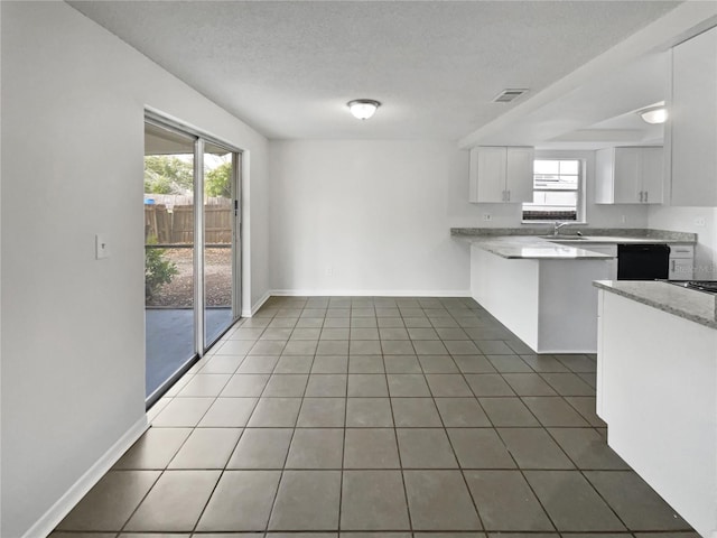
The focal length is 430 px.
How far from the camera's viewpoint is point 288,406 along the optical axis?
2.91 m

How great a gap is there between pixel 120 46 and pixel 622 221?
21.6ft

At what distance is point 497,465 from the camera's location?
7.27 ft

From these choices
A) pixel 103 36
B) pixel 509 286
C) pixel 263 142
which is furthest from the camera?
pixel 263 142

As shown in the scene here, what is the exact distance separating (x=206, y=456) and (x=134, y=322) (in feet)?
2.95

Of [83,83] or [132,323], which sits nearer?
[83,83]

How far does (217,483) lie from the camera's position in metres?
2.08

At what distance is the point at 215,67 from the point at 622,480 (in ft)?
11.3

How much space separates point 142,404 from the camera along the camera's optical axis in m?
2.64

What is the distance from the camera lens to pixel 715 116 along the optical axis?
208 centimetres

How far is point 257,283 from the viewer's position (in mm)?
5660

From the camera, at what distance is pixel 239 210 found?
5.16 m

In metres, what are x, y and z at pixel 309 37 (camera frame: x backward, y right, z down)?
(-2.53, -0.28, -1.35)

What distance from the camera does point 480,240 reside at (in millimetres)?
5699

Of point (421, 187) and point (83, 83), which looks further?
point (421, 187)

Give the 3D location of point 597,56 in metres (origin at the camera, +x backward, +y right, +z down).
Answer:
(-2.85, 1.57, -1.40)

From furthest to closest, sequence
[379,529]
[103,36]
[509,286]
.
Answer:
[509,286], [103,36], [379,529]

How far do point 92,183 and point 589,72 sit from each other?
315 cm

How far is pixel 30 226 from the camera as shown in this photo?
172cm

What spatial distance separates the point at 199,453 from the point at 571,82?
3499mm

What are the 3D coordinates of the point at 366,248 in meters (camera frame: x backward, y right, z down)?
(-6.45, 0.13, -0.31)

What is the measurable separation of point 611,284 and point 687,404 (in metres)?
0.75

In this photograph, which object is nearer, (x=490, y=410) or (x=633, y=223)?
(x=490, y=410)
